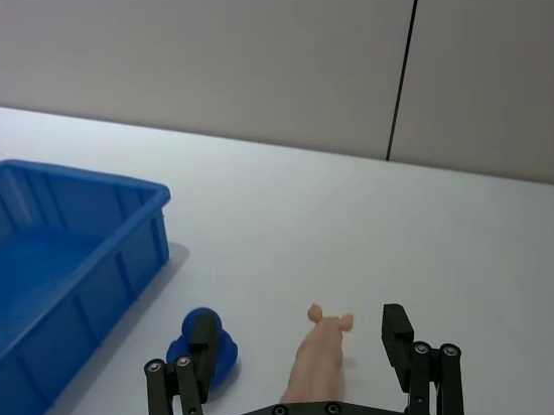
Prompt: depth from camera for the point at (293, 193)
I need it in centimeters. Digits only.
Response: 46.8

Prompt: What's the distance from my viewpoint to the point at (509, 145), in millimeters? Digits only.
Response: 480

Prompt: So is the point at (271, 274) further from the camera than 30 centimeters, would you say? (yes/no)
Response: yes

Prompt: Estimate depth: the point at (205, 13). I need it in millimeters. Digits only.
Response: 510

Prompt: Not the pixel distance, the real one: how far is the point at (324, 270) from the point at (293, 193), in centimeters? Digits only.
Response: 13.1

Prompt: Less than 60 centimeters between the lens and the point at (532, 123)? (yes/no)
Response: yes

